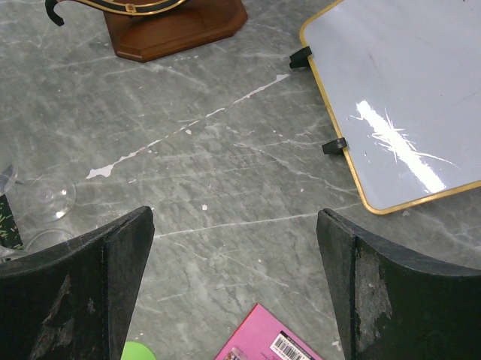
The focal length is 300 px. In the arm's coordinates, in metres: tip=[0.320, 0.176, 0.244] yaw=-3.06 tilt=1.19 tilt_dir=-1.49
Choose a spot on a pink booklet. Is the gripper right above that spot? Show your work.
Pink booklet: at (261, 337)
Going straight down, the gripper lands at: (242, 247)
Error right in the image ≈ 0.024 m
Error up in the image ≈ -0.103 m
Image right, in the arm's axes = (cos(yaw), sin(yaw)) = (cos(-3.06), sin(-3.06)) = (-0.997, -0.082)
Image up, in the arm's axes = (-sin(yaw), cos(yaw)) = (0.082, -0.997)
Move = error right × image right + error up × image up = 0.024 × (-0.997, -0.082) + (-0.103) × (0.082, -0.997) = (-0.032, 0.101) m
Goal = tip + move = (0.320, 0.176) + (-0.032, 0.101) = (0.288, 0.277) m
Length of the move = √((-0.032)² + 0.101²) = 0.106 m
Lined up (within 0.02 m)? 0.106 ≥ 0.02, so no
